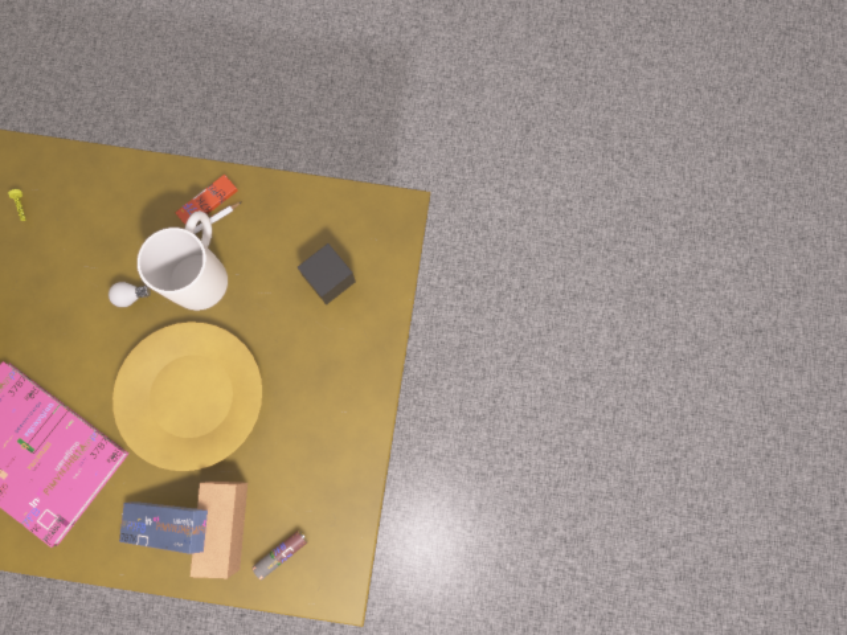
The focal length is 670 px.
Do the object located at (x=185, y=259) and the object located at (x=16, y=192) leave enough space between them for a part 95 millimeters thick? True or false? True.
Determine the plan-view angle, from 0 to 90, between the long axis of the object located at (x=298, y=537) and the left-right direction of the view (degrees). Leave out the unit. 38
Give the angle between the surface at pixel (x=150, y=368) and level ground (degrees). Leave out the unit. 22
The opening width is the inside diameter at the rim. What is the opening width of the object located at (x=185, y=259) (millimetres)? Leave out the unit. 70
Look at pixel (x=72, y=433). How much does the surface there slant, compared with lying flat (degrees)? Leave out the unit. 0
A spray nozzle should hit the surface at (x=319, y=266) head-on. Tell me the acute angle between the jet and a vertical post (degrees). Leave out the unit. 0
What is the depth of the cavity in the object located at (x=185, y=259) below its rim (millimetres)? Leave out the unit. 93
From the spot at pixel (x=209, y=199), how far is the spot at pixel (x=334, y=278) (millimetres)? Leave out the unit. 202
